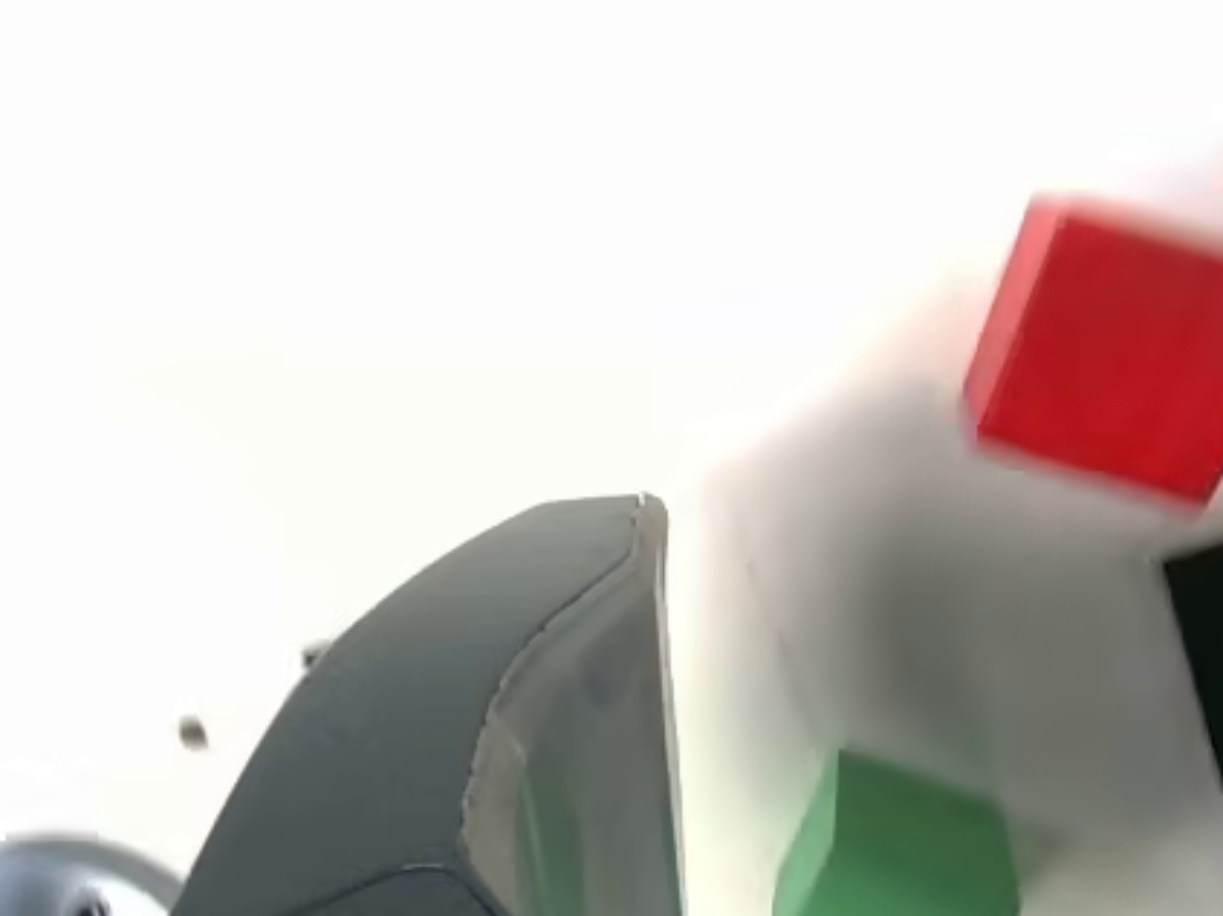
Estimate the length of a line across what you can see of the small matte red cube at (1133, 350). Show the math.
True span ≈ 3.9 cm
Edges: (1097, 473), (1169, 229)
Apparent span = sqrt((1169 - 1097)^2 + (473 - 229)^2) = 254 px
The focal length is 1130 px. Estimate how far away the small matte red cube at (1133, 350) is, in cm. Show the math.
Depth = focal length * true span / apparent span = 1130 * 3.9 / 254 = 17.4 cm
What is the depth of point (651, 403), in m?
0.23
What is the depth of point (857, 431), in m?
0.23
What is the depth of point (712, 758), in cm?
26.4
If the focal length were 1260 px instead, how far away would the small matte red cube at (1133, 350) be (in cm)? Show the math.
Depth = focal length * true span / apparent span = 1260 * 3.9 / 254 = 19.3 cm
